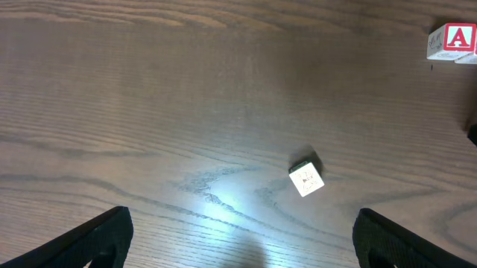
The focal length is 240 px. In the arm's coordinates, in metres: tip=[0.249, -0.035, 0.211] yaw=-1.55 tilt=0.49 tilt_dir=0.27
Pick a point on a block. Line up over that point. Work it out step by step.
Block: pixel (451, 41)
Going straight down, the gripper lands at: (261, 162)
Gap right in the picture ≈ 0.203 m
Gap up in the picture ≈ 0.138 m
Picture right, in the arm's axes = (cos(yaw), sin(yaw)) = (cos(-1.55), sin(-1.55)) = (0.021, -1.000)
Picture up, in the arm's axes = (-sin(yaw), cos(yaw)) = (1.000, 0.021)
Move = gap right · picture right + gap up · picture up = 0.203 · (0.021, -1.000) + 0.138 · (1.000, 0.021) = (0.142, -0.200) m
New position = tip + move = (0.249, -0.035) + (0.142, -0.200) = (0.391, -0.235) m
Distance to move = √(0.142² + (-0.200)²) = 0.245 m
Lined up before the move (within 0.02 m)? 0.245 ≥ 0.02, so no
